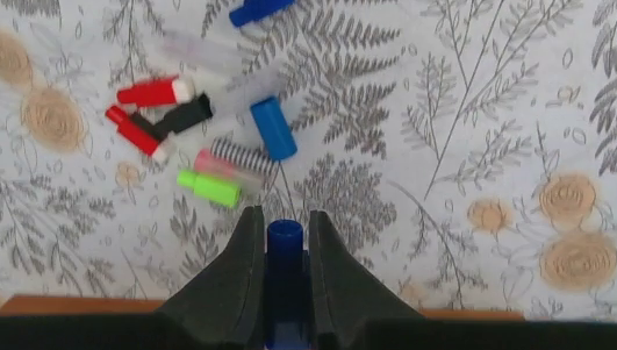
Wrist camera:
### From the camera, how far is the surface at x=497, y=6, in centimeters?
It's about 21.6 centimeters away.

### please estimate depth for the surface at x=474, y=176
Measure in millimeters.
257 millimeters or so.

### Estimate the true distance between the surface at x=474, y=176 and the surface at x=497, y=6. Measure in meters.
About 0.085 meters apart.

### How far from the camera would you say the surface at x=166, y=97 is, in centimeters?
It's roughly 25.3 centimeters from the lens.

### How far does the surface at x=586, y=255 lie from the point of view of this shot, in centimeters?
Approximately 26.8 centimeters.

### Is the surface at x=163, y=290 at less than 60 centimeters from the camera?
yep

